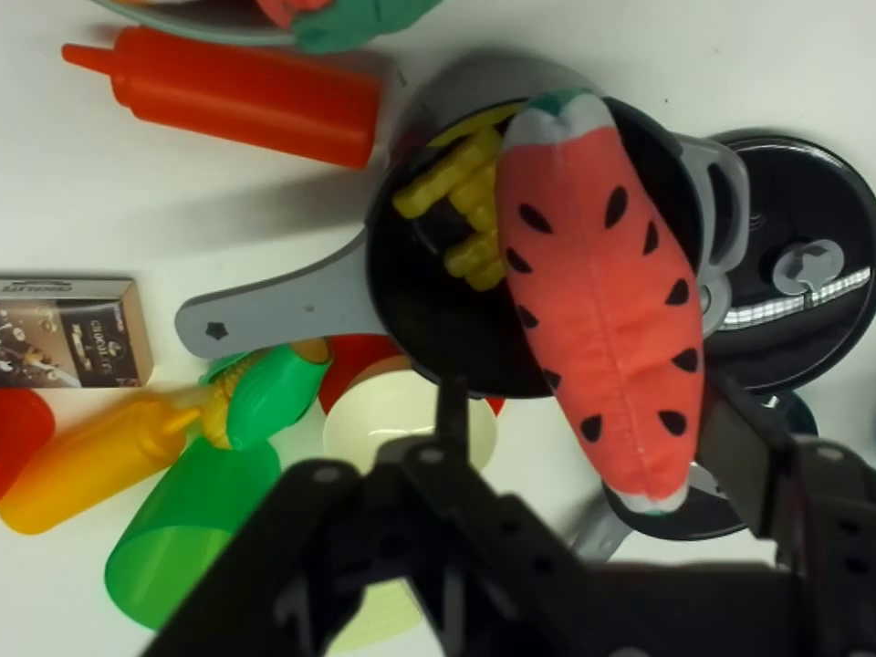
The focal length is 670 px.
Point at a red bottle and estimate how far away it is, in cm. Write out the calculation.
Pixel: (245, 97)
Opposite edges: (62, 51), (377, 124)
Apparent size = √((377 − 62)² + (124 − 51)²) = 323 px
True size ≈ 11.4 cm
Distance = focal length × true size / apparent size = 670 × 11.4 / 323 = 23.6 cm
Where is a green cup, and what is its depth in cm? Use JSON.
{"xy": [173, 557], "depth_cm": 33.8}
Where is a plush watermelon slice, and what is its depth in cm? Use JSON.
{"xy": [601, 301], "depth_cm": 15.9}
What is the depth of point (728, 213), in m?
0.230
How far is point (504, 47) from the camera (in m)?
0.267
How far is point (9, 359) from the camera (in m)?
0.302
